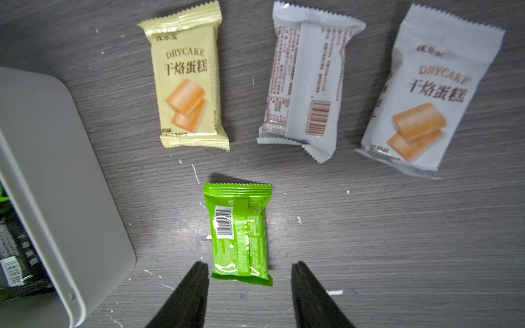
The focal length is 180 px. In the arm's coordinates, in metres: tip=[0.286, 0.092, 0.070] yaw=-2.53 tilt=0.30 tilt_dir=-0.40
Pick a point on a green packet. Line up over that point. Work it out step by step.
Green packet: at (236, 202)
Going straight down, the gripper lands at: (268, 214)
Gap right in the picture ≈ -0.026 m
Gap up in the picture ≈ 0.012 m
Picture right, in the arm's axes = (cos(yaw), sin(yaw)) = (cos(-2.53), sin(-2.53)) = (-0.819, -0.574)
Picture up, in the arm's axes = (-sin(yaw), cos(yaw)) = (0.574, -0.819)
Move = gap right × picture right + gap up × picture up = -0.026 × (-0.819, -0.574) + 0.012 × (0.574, -0.819) = (0.028, 0.005) m
Target = tip + move = (0.286, 0.092) + (0.028, 0.005) = (0.314, 0.097) m
Length of the move = √(0.028² + 0.005²) = 0.028 m
Lined up to begin with (within 0.02 m)? 0.028 ≥ 0.02, so no
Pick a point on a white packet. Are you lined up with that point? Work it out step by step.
White packet: at (445, 48)
Going straight down, the gripper lands at: (268, 214)
Gap right in the picture ≈ 0.104 m
Gap up in the picture ≈ 0.109 m
Picture right, in the arm's axes = (cos(yaw), sin(yaw)) = (cos(-2.53), sin(-2.53)) = (-0.819, -0.574)
Picture up, in the arm's axes = (-sin(yaw), cos(yaw)) = (0.574, -0.819)
Move = gap right × picture right + gap up × picture up = 0.104 × (-0.819, -0.574) + 0.109 × (0.574, -0.819) = (-0.023, -0.149) m
Target = tip + move = (0.286, 0.092) + (-0.023, -0.149) = (0.263, -0.057) m
Length of the move = √((-0.023)² + (-0.149)²) = 0.151 m
Lined up (within 0.02 m)? 0.151 ≥ 0.02, so no
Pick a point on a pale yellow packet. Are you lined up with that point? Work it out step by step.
Pale yellow packet: at (181, 34)
Going straight down, the gripper lands at: (268, 214)
Gap right in the picture ≈ -0.058 m
Gap up in the picture ≈ 0.123 m
Picture right, in the arm's axes = (cos(yaw), sin(yaw)) = (cos(-2.53), sin(-2.53)) = (-0.819, -0.574)
Picture up, in the arm's axes = (-sin(yaw), cos(yaw)) = (0.574, -0.819)
Move = gap right × picture right + gap up × picture up = -0.058 × (-0.819, -0.574) + 0.123 × (0.574, -0.819) = (0.118, -0.067) m
Target = tip + move = (0.286, 0.092) + (0.118, -0.067) = (0.404, 0.025) m
Length of the move = √(0.118² + (-0.067)²) = 0.136 m
Lined up (within 0.02 m)? 0.136 ≥ 0.02, so no
